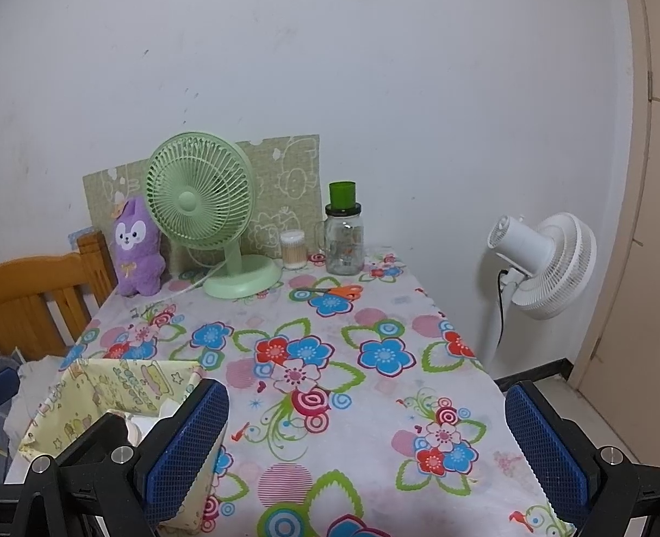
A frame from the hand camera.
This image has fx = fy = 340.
From the lens, the table at <422, 328> is about 51 centimetres away.
Of the two, point <528, 534> and point <132, 129>, the one nearest the camera is point <528, 534>.
The distance from the camera to point <524, 51> is 63 centimetres.
The distance from point <359, 113> to the table at <422, 328> is 49 centimetres.
Point <372, 153> is farther from the camera than point <217, 421> by 64 centimetres.
Point <359, 113> is at a depth of 69 centimetres.
